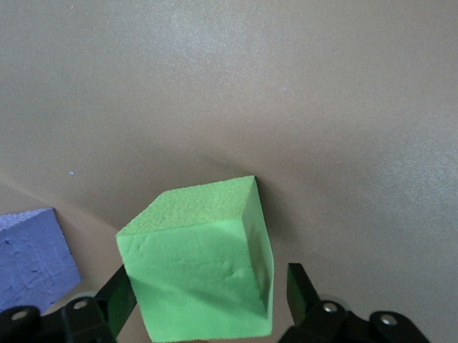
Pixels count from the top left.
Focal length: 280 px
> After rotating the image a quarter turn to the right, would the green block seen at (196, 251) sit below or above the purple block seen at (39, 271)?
Below
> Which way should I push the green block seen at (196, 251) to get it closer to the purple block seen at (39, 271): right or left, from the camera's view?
Left
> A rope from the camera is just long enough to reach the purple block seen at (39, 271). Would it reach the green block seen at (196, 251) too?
Yes
